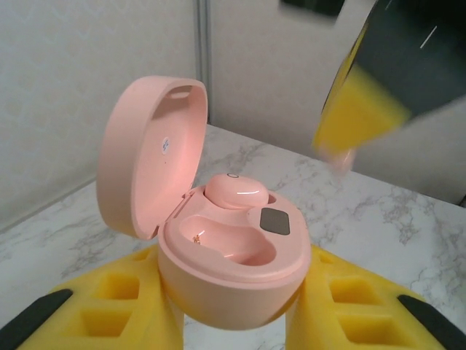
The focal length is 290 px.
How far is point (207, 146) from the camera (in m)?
0.769
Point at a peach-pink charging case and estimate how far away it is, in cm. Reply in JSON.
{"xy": [234, 281], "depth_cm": 5.6}
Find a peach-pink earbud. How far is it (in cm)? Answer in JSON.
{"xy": [230, 191], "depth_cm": 8.5}
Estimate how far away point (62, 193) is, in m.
0.597
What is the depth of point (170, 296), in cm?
6.6
